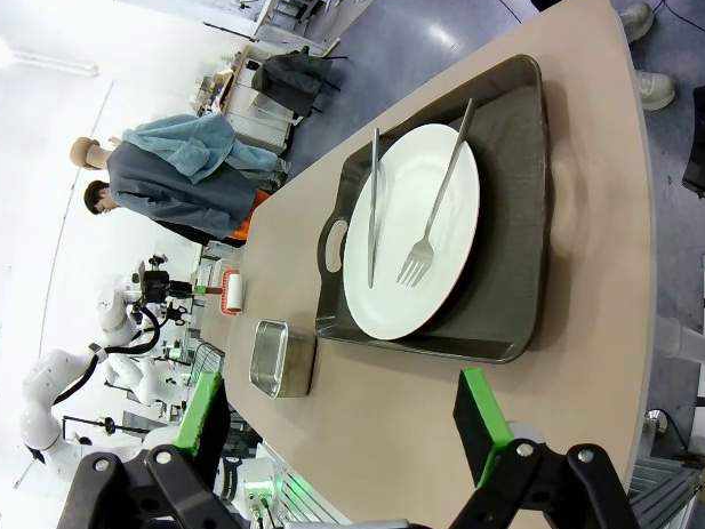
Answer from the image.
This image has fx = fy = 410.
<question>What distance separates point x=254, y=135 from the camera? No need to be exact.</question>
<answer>428 cm</answer>
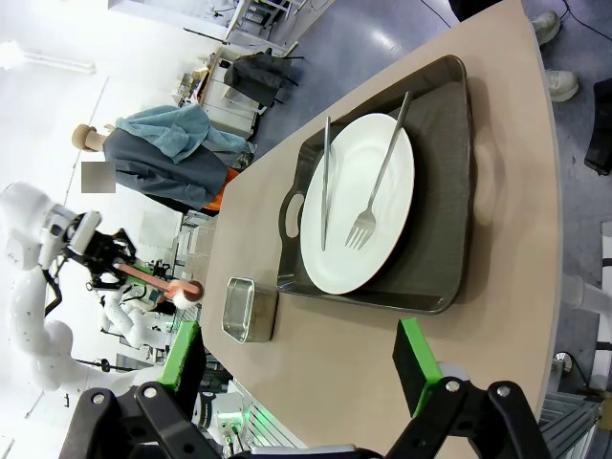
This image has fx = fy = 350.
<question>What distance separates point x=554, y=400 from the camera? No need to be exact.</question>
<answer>73 cm</answer>
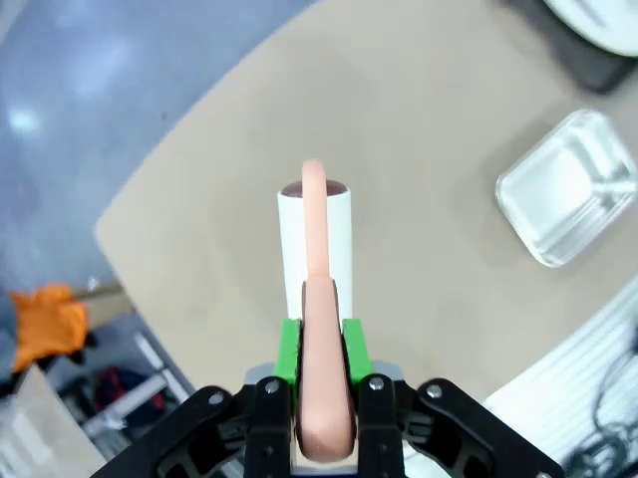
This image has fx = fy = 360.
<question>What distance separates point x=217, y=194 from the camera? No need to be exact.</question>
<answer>50 cm</answer>
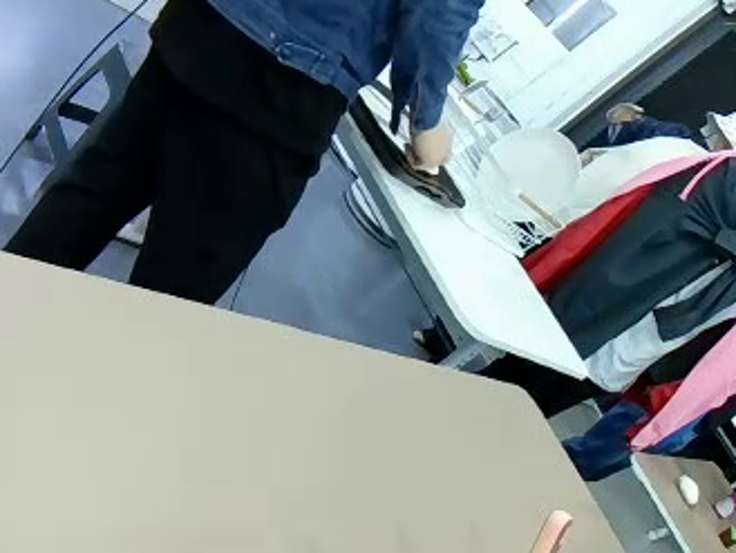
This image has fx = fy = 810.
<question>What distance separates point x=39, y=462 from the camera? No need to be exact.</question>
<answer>46 cm</answer>
